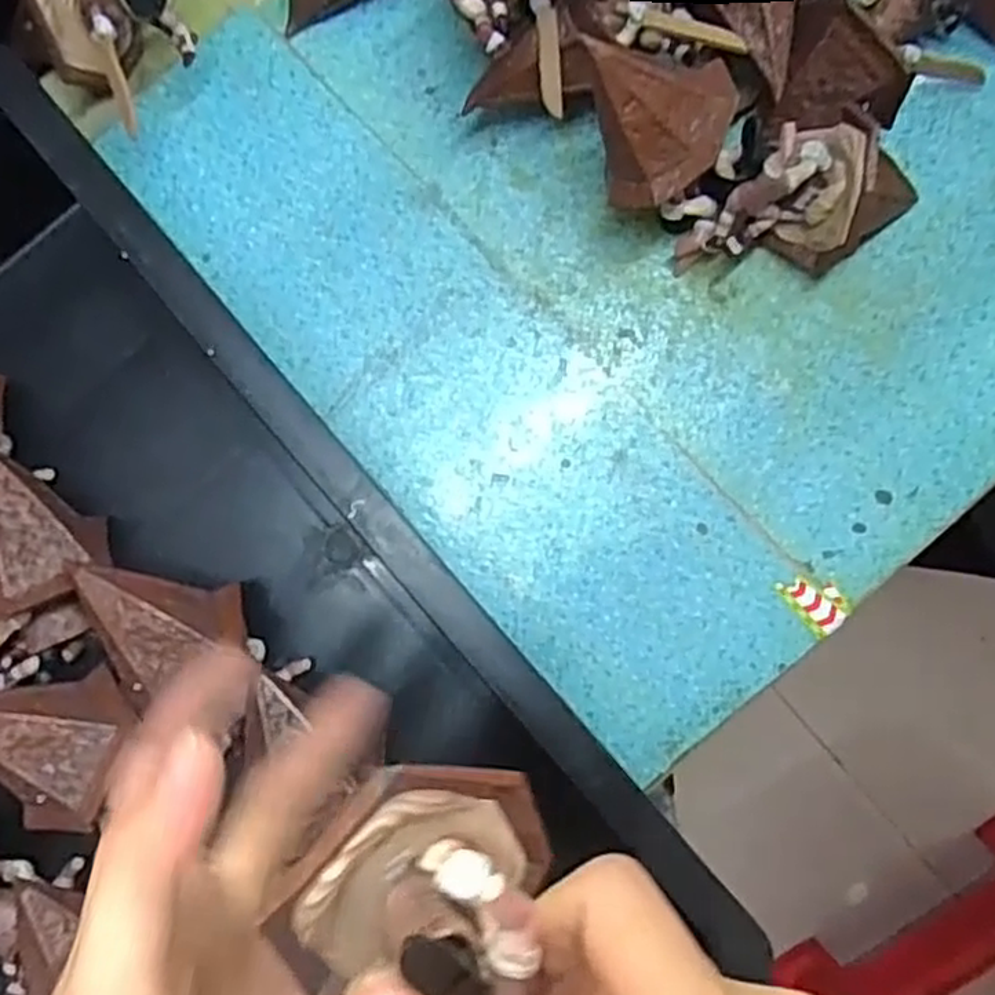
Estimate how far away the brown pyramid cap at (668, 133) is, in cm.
38.0
